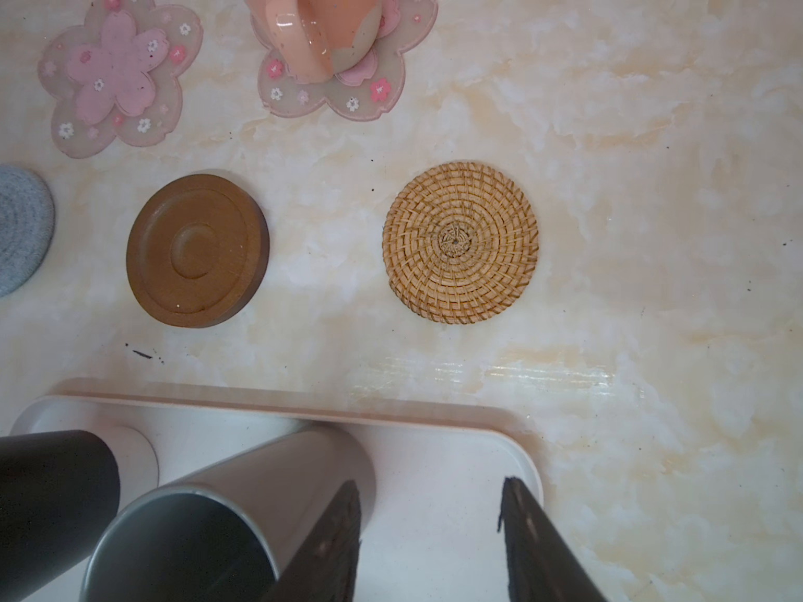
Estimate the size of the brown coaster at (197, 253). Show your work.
Physical span ≈ 10.8 cm
Endpoints: (154, 317), (239, 188)
Span in pixels = sqrt((239 - 154)^2 + (317 - 188)^2) = 154 px
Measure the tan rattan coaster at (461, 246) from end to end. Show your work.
Physical span ≈ 10.7 cm
Endpoints: (460, 162), (460, 323)
Span in pixels = 323 - 162 = 161 px
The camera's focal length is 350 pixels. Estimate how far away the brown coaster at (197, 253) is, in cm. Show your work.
Distance = focal length * physical span / span in pixels = 350 * 10.8 / 154 = 24.5 cm
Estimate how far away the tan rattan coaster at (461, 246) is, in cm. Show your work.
Distance = focal length * physical span / span in pixels = 350 * 10.7 / 161 = 23.3 cm
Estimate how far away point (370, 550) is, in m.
0.22
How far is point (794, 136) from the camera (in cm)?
22.8
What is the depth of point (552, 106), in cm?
25.1
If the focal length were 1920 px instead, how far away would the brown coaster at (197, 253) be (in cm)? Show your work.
Distance = focal length * physical span / span in pixels = 1920 * 10.8 / 154 = 134.6 cm
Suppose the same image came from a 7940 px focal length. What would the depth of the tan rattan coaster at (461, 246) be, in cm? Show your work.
Distance = focal length * physical span / span in pixels = 7940 * 10.7 / 161 = 527.7 cm
